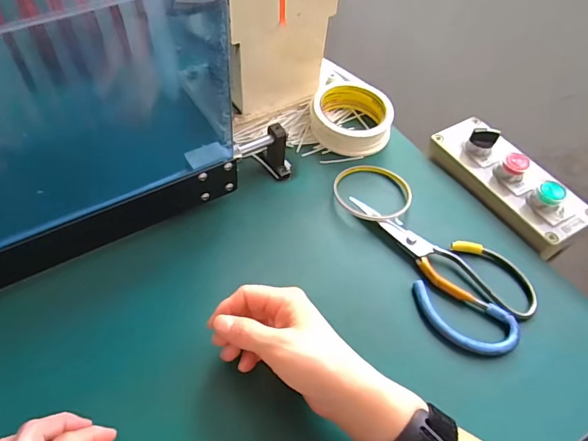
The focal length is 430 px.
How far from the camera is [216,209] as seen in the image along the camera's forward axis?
17.72 inches

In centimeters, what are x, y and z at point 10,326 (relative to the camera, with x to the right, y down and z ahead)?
(-24.6, 9.2, 36.4)

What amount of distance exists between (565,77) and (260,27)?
787 millimetres

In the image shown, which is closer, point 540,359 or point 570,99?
point 540,359

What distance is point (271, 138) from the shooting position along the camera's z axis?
452 mm

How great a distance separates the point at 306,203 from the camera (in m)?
0.47

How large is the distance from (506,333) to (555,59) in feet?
2.67

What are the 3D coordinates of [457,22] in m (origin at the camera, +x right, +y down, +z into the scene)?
(0.442, -0.537, 1.209)

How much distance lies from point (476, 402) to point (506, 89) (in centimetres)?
95.8

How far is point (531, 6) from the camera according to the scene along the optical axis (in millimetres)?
993

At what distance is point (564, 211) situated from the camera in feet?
1.50

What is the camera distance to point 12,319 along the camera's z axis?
1.201 feet

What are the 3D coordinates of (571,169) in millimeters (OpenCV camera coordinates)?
(636, -117, 1041)

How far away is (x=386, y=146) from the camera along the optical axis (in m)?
0.53

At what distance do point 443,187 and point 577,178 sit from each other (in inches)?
28.88

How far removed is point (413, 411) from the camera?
28.3cm

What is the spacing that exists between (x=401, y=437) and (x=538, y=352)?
178 mm

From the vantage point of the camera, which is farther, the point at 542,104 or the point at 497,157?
the point at 542,104

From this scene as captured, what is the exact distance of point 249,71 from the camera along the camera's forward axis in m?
0.48

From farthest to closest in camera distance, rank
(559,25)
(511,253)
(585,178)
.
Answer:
(585,178) → (559,25) → (511,253)

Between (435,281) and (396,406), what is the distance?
160 millimetres

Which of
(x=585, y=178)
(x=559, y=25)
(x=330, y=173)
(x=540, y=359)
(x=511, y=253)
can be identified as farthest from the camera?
(x=585, y=178)
